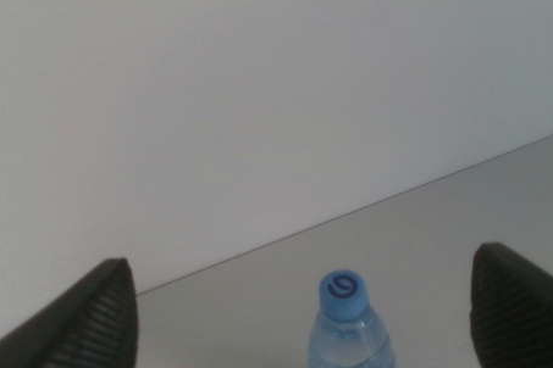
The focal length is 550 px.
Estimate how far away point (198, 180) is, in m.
0.565
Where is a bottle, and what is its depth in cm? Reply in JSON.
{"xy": [349, 344], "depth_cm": 37.1}
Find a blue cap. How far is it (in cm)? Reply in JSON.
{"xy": [342, 286], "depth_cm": 35.7}
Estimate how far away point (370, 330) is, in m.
0.379
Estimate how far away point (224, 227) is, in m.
0.611
